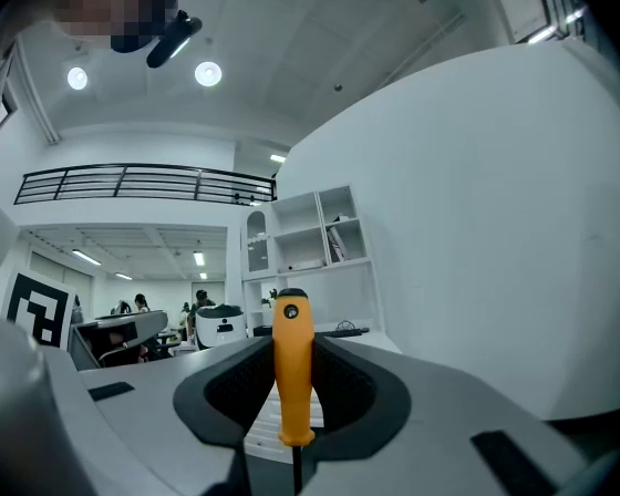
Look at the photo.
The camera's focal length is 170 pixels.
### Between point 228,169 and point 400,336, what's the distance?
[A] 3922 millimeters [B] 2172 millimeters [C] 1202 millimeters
A

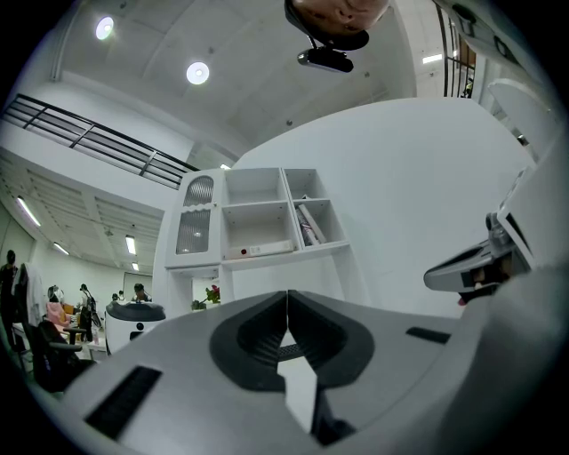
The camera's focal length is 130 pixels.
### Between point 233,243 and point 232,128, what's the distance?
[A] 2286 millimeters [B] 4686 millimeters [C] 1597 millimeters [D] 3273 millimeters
B

